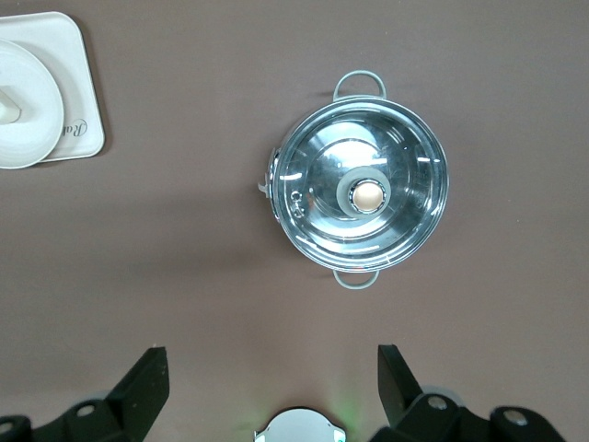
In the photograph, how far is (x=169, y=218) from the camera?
24.82 inches

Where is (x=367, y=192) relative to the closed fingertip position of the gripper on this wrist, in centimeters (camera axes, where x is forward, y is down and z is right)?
(27.4, -9.6, 9.8)

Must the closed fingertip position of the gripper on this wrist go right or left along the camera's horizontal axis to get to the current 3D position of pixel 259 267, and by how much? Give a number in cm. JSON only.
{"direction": "left", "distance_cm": 5.8}

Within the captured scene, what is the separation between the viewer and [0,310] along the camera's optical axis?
0.67m

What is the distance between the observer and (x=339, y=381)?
0.71m

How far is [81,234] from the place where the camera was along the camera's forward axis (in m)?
0.64

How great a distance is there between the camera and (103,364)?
69.6 cm

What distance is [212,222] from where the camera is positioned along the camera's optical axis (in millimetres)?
633

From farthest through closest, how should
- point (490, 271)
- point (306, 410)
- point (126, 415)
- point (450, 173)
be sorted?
point (306, 410), point (490, 271), point (450, 173), point (126, 415)

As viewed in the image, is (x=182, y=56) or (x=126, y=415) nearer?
(x=126, y=415)

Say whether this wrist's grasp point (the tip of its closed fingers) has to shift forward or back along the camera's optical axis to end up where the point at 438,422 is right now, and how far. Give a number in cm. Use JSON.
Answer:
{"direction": "back", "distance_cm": 6.8}

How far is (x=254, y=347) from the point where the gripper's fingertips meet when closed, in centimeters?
56.4

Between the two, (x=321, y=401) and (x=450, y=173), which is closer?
(x=450, y=173)

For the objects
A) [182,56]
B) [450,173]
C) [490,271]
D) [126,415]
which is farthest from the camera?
[490,271]

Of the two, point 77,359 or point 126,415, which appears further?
point 77,359

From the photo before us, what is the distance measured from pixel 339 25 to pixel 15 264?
706mm

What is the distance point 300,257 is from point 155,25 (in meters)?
0.45

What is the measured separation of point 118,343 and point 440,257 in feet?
2.08

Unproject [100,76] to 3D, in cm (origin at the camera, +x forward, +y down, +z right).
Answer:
(57.4, -23.7, -31.9)

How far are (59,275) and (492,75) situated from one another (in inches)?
32.91

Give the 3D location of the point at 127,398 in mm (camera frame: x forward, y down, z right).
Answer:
(114, 57, -55)

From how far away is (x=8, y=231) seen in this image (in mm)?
631

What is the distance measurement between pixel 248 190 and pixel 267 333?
0.917ft

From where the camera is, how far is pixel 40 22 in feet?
1.81

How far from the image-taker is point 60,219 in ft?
2.06

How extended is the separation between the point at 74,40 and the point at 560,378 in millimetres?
1081

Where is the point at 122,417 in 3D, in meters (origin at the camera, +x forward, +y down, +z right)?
(0.112, 0.062, -0.055)
